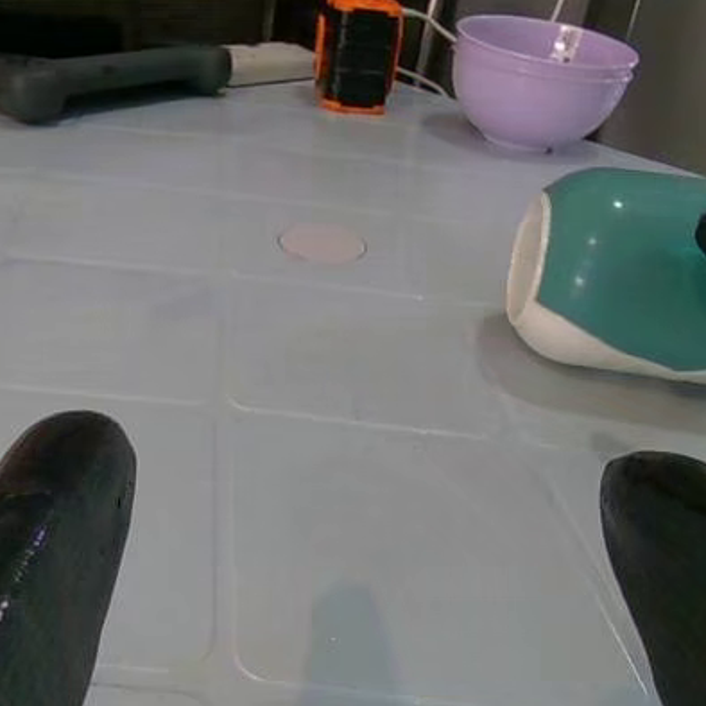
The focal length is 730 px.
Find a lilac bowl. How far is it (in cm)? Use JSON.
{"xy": [533, 101], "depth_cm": 54.4}
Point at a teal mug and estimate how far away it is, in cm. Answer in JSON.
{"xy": [617, 289], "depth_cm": 26.5}
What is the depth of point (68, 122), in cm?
51.4
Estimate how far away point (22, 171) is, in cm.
43.4
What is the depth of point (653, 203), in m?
0.259
